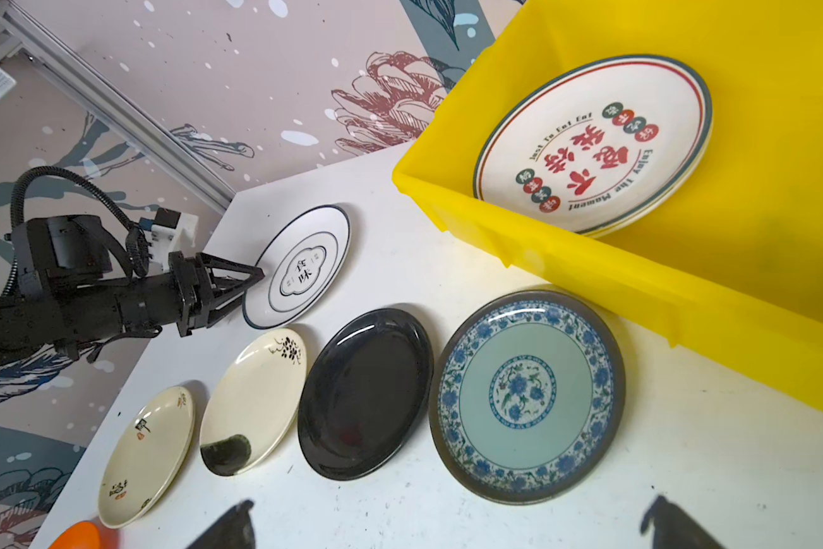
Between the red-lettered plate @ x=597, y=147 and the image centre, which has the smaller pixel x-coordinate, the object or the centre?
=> the centre
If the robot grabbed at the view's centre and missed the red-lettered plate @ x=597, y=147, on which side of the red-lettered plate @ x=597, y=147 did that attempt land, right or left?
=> left
